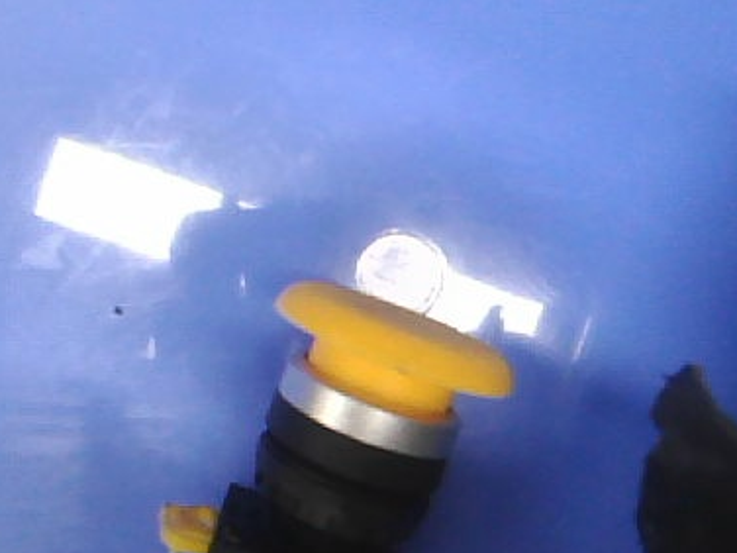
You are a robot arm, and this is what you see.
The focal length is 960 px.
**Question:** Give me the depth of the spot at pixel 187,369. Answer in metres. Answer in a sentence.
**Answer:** The depth of the spot at pixel 187,369 is 0.174 m.

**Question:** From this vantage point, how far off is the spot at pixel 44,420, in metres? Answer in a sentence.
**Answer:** The camera sees the spot at pixel 44,420 at a depth of 0.172 m.

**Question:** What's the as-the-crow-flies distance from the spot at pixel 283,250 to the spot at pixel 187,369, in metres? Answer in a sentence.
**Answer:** distance from the spot at pixel 283,250 to the spot at pixel 187,369 is roughly 0.028 m

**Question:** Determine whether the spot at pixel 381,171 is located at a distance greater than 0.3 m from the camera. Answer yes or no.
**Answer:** No.

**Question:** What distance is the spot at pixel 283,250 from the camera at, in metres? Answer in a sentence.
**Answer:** The depth of the spot at pixel 283,250 is 0.175 m.

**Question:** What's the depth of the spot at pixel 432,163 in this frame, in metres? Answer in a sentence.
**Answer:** The camera sees the spot at pixel 432,163 at a depth of 0.176 m.

